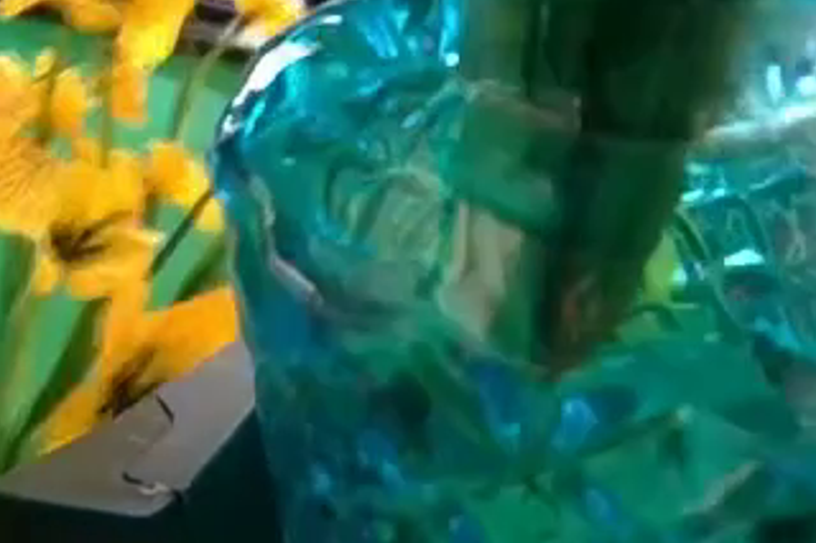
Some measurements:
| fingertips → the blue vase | 5 cm |
